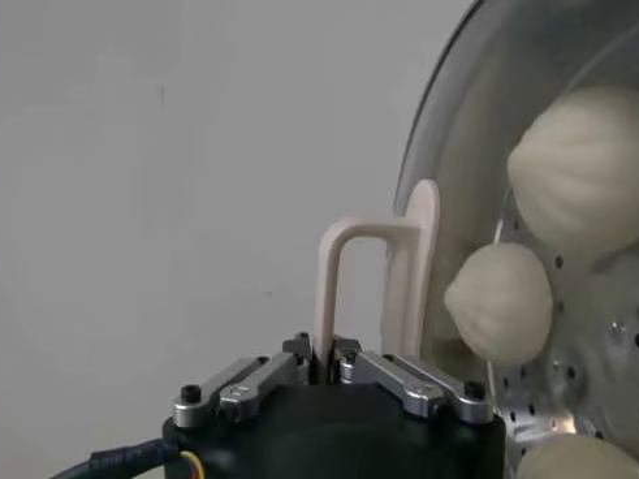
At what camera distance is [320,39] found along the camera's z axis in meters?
0.477

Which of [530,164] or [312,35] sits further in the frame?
[312,35]

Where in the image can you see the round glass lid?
(460, 156)

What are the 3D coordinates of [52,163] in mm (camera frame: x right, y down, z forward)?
(-315, -90, 485)

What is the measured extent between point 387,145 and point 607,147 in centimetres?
32.3

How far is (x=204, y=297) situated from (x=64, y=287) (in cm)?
17.4

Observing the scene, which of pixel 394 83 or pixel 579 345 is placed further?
pixel 394 83

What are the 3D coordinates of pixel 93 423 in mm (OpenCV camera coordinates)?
(-298, 241, 539)

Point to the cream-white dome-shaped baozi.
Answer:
(595, 150)

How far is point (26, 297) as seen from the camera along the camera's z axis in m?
0.508

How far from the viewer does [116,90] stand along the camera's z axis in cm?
47.6

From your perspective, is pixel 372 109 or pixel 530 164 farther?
pixel 372 109

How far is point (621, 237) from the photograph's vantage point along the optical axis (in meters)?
0.199

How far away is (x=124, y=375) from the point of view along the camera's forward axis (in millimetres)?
529

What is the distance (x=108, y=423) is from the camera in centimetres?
54.0

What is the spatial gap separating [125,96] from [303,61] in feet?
0.680

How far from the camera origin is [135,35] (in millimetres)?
467

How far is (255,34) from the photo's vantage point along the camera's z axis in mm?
472

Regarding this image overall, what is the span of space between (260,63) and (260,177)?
12.7 centimetres
